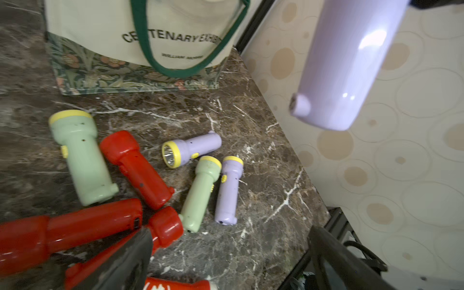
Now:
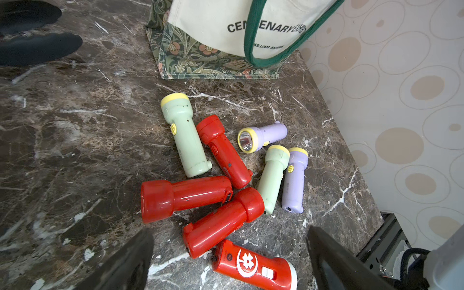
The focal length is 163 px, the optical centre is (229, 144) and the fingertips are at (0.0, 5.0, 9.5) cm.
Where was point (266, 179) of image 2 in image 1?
[192, 194]
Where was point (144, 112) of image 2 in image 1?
[31, 135]
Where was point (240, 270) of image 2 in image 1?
out of view
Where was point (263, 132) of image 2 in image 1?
[189, 144]
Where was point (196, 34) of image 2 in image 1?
[90, 44]
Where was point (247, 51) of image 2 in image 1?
[150, 62]
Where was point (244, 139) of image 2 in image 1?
[168, 154]
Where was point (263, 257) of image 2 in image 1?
[180, 286]
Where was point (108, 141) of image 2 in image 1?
out of view
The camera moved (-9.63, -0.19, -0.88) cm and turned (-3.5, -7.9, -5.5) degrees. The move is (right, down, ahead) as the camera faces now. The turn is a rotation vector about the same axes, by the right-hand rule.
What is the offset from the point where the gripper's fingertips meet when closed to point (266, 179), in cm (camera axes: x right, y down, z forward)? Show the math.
Match in image 1: (192, 194)
Lens distortion: small
Without the rotation = (192, 194) rotated by (3.5, 7.9, 5.5) degrees = (211, 180)
Shift in x = 211 - 266 = -55 px
Pixels from centre = 211 - 229 = -18 px
Depth = (focal length × move right - pixels from centre × move ahead) / shift = (163 × (-9.63) - (-18) × (-0.88)) / (-55) = (-1569.69 - 15.84) / (-55) = -1585.53 / (-55) = 28.8 cm
Right of the camera ≈ 6.5 cm
Down from the camera ≈ 5.8 cm
Offset = (right, down, depth) - fingertips = (6.5, 5.8, 28.8) - (0.0, 5.0, 9.5) = (6.5, 0.8, 19.3) cm
Is that point where the fingertips would close? no
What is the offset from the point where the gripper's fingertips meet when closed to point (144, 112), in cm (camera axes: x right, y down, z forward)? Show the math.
Match in image 1: (31, 135)
Lens distortion: small
Without the rotation = (31, 135) rotated by (3.5, 7.9, 5.5) degrees = (80, 111)
Shift in x = 80 - 144 = -64 px
Pixels from centre = 80 - 229 = -149 px
Depth = (focal length × move right - pixels from centre × move ahead) / shift = (163 × (-9.63) - (-149) × (-0.88)) / (-64) = (-1569.69 - 131.12) / (-64) = -1700.81 / (-64) = 26.6 cm
Right of the camera ≈ -13.9 cm
Down from the camera ≈ -4.9 cm
Offset = (right, down, depth) - fingertips = (-13.9, -4.9, 26.6) - (0.0, 5.0, 9.5) = (-13.9, -9.9, 17.1) cm
Is that point where the fingertips would close? no
